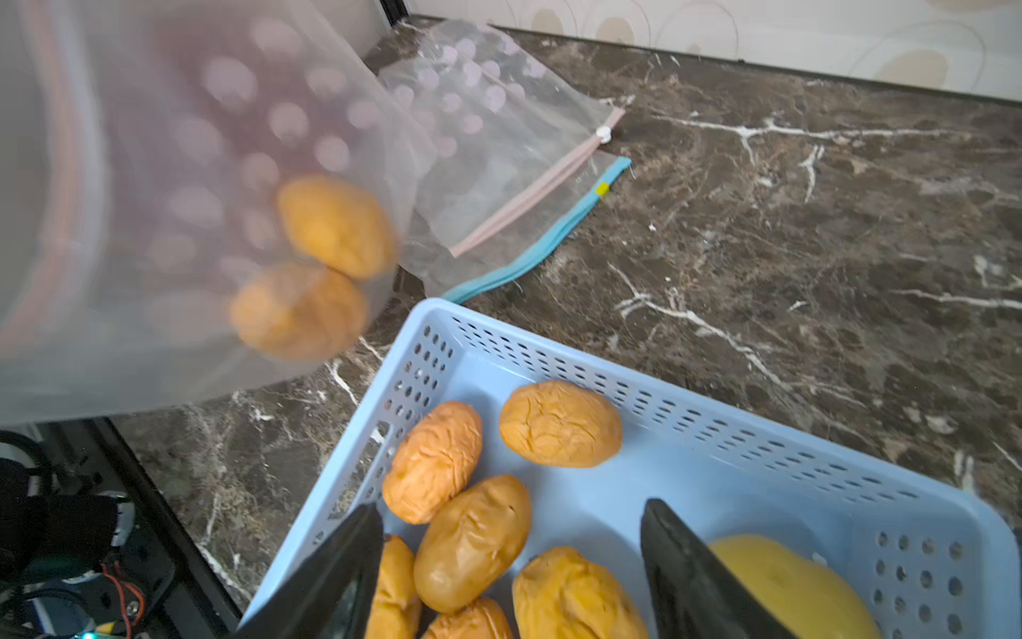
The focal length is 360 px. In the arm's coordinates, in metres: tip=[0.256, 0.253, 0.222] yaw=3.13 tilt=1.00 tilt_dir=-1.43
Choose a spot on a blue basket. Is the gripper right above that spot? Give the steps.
Blue basket: at (719, 432)
Where the gripper would land: (572, 530)
Error right in the image ≈ 0.100 m
Error up in the image ≈ 0.051 m
Image right, in the arm's axes = (cos(yaw), sin(yaw)) = (cos(3.13), sin(3.13)) = (-1.000, 0.012)
Image up, in the arm's axes = (-sin(yaw), cos(yaw)) = (-0.012, -1.000)
Move = error right × image right + error up × image up = 0.100 × (-1.000, 0.012) + 0.051 × (-0.012, -1.000) = (-0.101, -0.050) m
New position = tip + move = (0.256, 0.253) + (-0.101, -0.050) = (0.155, 0.203) m
Distance to move = √((-0.101)² + (-0.050)²) = 0.113 m
Lined up (within 0.02 m)? 0.113 ≥ 0.02, so no
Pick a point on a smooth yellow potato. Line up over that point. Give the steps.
Smooth yellow potato: at (791, 581)
Where the gripper would land: (572, 530)
Error right in the image ≈ 0.119 m
Error up in the image ≈ -0.022 m
Image right, in the arm's axes = (cos(yaw), sin(yaw)) = (cos(3.13), sin(3.13)) = (-1.000, 0.012)
Image up, in the arm's axes = (-sin(yaw), cos(yaw)) = (-0.012, -1.000)
Move = error right × image right + error up × image up = 0.119 × (-1.000, 0.012) + (-0.022) × (-0.012, -1.000) = (-0.119, 0.023) m
New position = tip + move = (0.256, 0.253) + (-0.119, 0.023) = (0.137, 0.276) m
Distance to move = √((-0.119)² + 0.023²) = 0.121 m
Lined up to begin with (within 0.02 m)? 0.121 ≥ 0.02, so no
